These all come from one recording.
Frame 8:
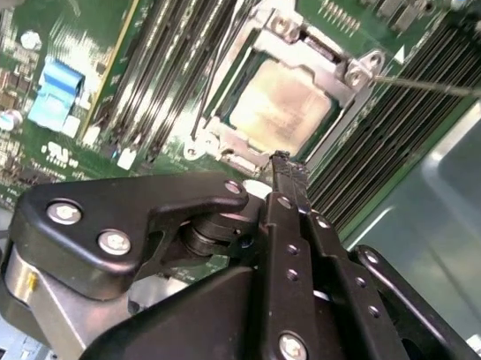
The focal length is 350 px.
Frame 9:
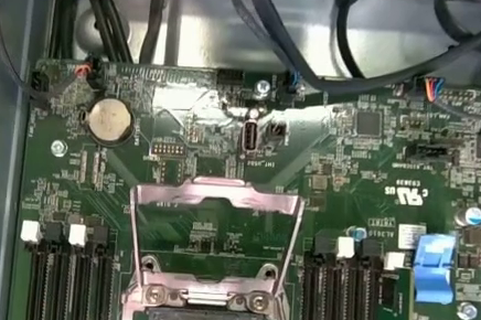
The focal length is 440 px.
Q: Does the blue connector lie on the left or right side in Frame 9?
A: right
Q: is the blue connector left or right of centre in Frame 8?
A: left
